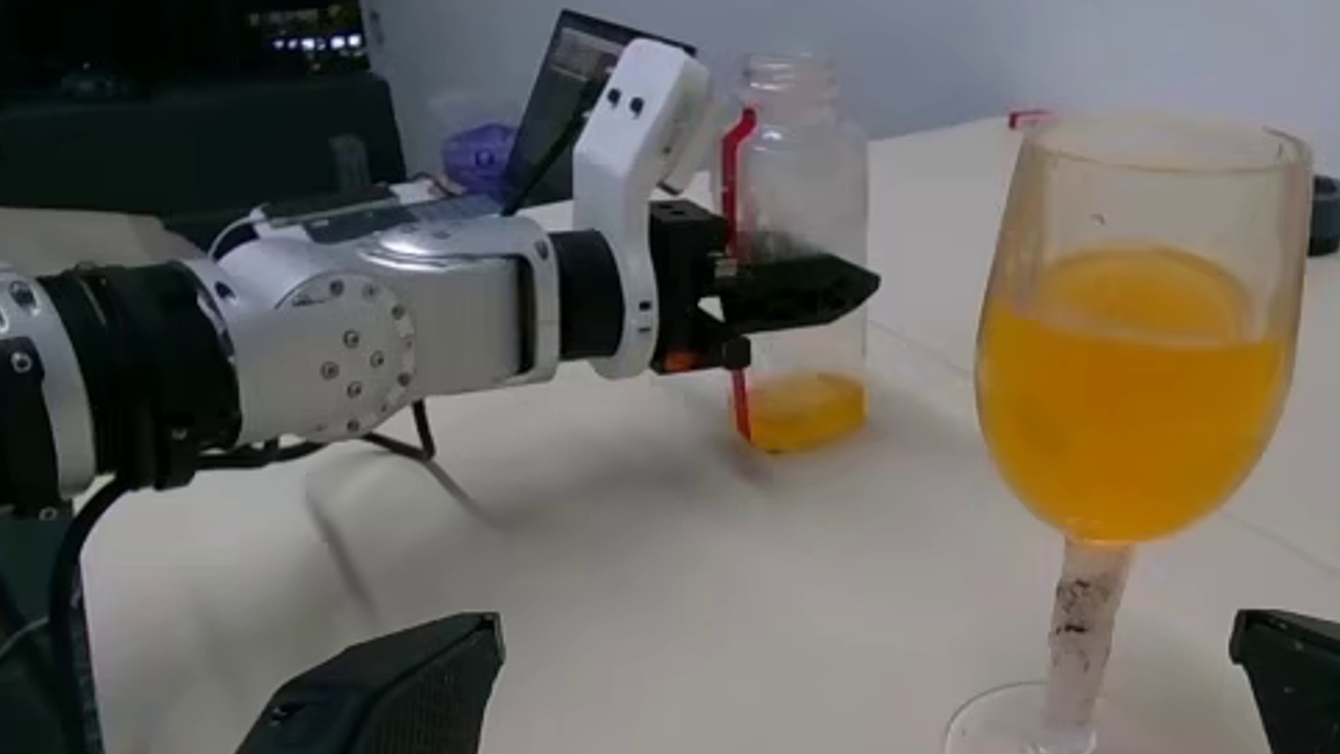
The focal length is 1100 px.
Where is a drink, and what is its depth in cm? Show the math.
Pixel: (1135, 382)
Edge pixels: (979, 396), (1283, 396)
Size in the image = 1283 - 979 = 304 px
True size ~ 6.2 cm
Distance from the camera = focal length * true size / size in the image = 1100 * 6.2 / 304 = 22.4 cm
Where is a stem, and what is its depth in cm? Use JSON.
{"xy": [1091, 585], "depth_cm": 26.3}
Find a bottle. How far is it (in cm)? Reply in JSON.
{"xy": [802, 179], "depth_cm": 41.2}
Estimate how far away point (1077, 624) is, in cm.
27.0
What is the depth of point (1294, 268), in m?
0.221
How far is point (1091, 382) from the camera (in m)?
0.219
